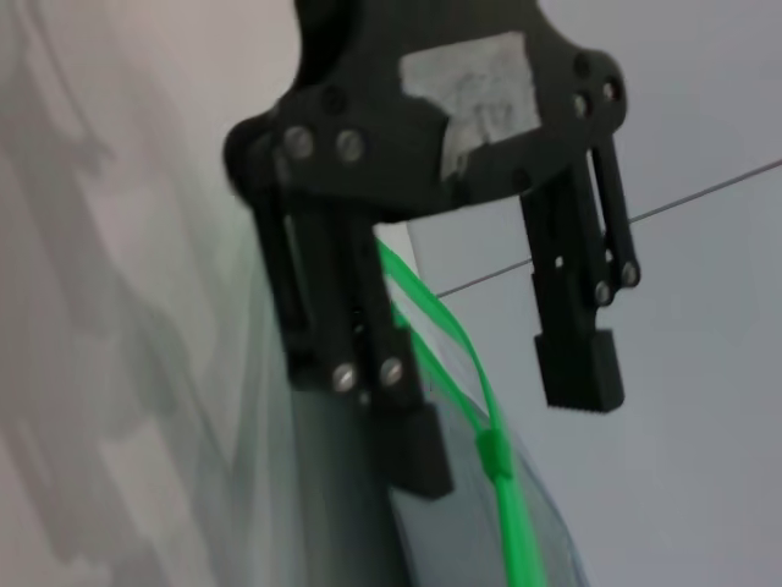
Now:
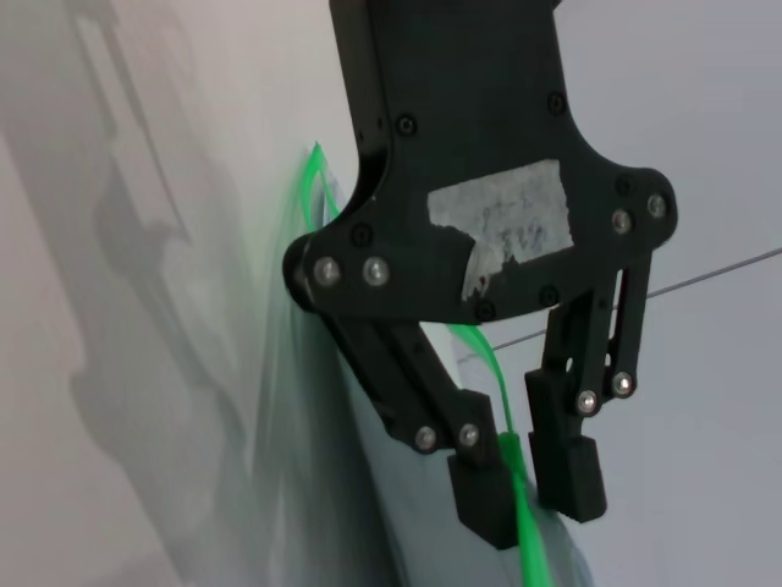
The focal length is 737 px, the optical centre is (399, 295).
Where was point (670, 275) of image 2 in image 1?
[641, 203]
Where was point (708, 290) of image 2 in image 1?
[680, 217]
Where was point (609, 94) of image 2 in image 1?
[577, 17]
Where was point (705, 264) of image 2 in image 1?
[677, 190]
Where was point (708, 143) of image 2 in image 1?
[678, 65]
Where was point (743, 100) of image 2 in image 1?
[714, 19]
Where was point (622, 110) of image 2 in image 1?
[591, 34]
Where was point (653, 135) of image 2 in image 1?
[622, 58]
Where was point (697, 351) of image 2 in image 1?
[669, 279]
